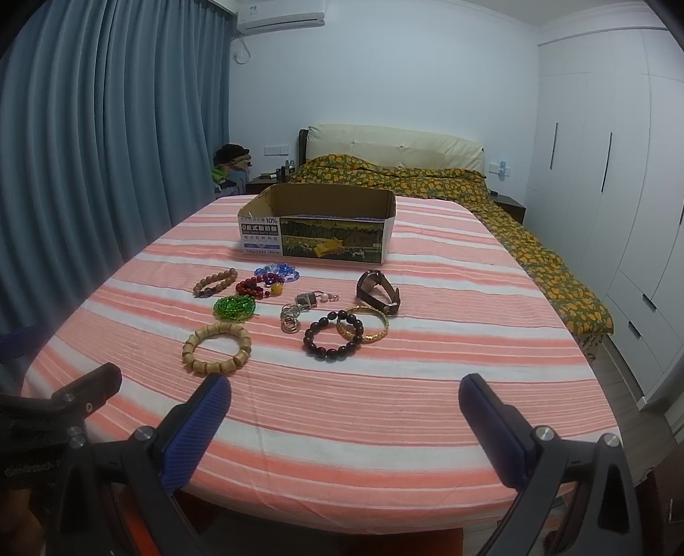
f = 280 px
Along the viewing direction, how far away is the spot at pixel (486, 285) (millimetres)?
Around 441 mm.

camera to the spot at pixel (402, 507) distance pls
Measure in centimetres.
15.9 cm from the camera.

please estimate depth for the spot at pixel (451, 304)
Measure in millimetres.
397 mm, roughly.

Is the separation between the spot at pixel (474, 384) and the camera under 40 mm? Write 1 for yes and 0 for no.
0

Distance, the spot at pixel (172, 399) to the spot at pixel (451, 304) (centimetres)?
roughly 39.7 cm

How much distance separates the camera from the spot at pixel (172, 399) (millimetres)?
That's 237 mm.

